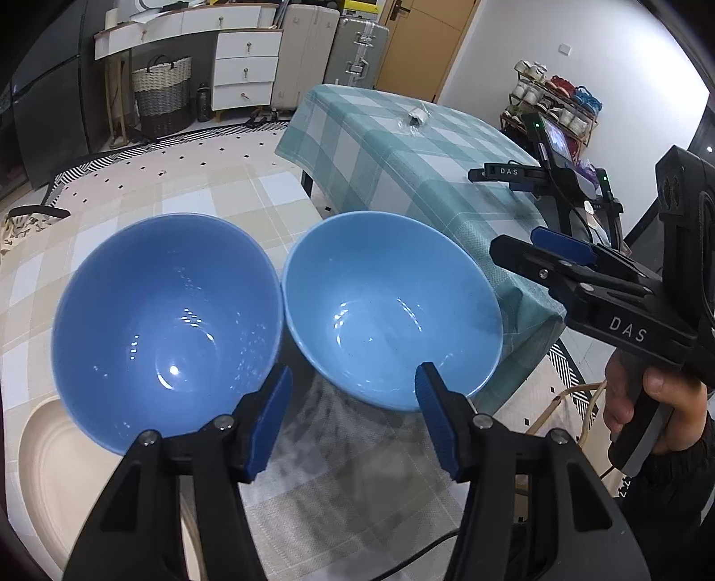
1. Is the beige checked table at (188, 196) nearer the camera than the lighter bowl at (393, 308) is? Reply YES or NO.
NO
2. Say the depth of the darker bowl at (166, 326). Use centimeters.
18.3 centimeters
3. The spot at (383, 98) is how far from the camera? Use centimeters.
54.0 centimeters
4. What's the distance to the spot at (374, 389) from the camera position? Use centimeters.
19.7 centimeters
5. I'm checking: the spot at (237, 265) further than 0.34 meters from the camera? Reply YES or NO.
NO
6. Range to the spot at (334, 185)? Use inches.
19.3 inches
